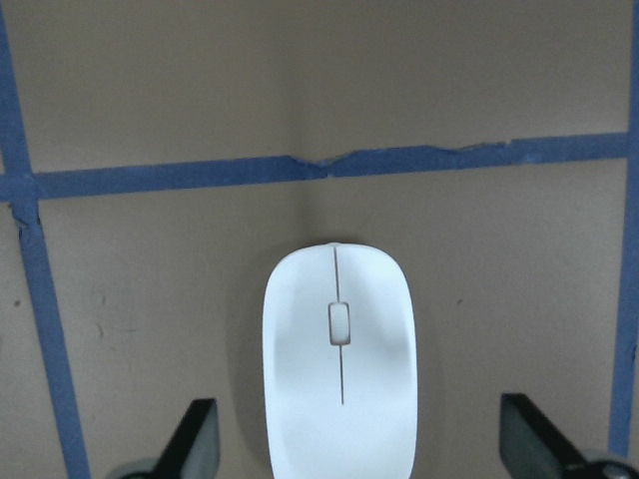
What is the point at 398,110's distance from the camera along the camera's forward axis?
176 millimetres

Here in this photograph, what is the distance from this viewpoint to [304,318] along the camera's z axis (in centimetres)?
17.6

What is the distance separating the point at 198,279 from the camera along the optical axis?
18.7 cm

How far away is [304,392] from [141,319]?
0.072 m

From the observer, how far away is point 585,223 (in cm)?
18.8

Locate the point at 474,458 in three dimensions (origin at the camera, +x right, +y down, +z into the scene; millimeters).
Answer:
(69, 99, 209)

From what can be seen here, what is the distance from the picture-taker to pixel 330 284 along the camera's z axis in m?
0.176

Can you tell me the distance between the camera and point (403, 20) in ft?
0.557

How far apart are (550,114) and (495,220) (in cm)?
4.5

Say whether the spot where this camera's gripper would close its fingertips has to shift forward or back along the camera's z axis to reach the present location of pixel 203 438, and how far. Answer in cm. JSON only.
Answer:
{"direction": "back", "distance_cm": 3.2}

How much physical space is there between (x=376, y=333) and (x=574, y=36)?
134 millimetres

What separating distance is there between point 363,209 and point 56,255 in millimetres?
122

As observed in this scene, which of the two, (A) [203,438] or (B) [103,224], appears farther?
(B) [103,224]

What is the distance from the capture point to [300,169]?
17.9 cm

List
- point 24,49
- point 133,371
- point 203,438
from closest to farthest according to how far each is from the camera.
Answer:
point 203,438 → point 24,49 → point 133,371

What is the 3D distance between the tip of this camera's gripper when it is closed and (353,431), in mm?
31

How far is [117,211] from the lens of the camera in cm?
17.9

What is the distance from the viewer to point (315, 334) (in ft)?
0.579

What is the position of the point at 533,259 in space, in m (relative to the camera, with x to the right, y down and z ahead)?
(0.087, 0.008, 0.190)

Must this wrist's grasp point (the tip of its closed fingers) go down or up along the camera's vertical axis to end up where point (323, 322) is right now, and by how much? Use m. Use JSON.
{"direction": "up", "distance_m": 0.026}

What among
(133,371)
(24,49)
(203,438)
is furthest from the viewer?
(133,371)

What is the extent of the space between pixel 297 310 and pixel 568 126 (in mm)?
127

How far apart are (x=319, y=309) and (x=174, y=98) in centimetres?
9.6

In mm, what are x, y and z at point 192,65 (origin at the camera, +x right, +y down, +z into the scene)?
(-47, -64, 170)

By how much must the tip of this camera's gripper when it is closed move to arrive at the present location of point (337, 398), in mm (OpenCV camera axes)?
(-5, 4, 21)

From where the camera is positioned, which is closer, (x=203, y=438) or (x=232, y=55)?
(x=203, y=438)

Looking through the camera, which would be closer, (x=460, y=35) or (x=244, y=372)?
(x=460, y=35)
